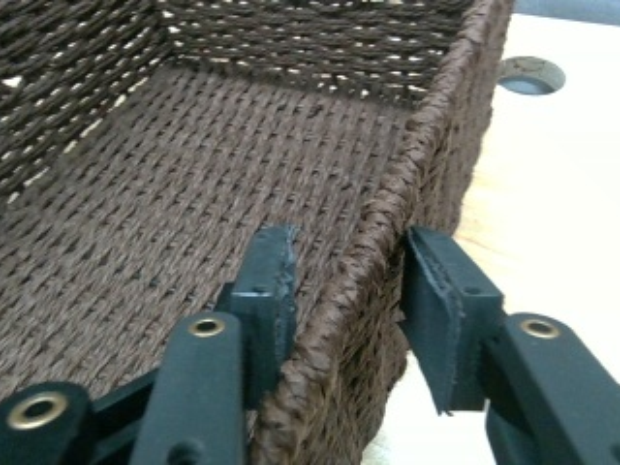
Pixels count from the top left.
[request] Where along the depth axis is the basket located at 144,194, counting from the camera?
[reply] 10.0 inches
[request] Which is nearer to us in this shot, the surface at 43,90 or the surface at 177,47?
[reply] the surface at 43,90
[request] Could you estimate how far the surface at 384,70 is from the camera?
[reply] 10.4 inches
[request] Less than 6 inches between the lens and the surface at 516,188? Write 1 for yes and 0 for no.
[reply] 0
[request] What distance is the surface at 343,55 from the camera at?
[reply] 10.6 inches
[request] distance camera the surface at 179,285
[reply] 8.4 inches
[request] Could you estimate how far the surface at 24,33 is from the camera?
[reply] 9.5 inches
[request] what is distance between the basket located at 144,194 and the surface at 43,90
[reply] 3.6 inches
